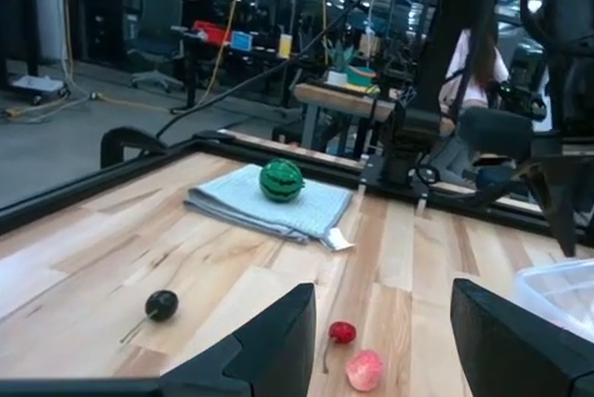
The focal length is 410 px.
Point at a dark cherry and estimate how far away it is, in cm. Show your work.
Location: (161, 306)
Edges: (161, 289), (161, 321)
Size in pixels = 321 - 289 = 32 px
True size: about 2.5 cm
Distance = focal length * true size / size in pixels = 410 * 2.5 / 32 = 32.0 cm
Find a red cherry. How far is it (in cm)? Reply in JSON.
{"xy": [340, 333], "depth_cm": 34.1}
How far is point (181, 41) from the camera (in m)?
3.970
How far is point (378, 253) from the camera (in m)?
0.512
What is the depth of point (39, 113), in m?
3.242
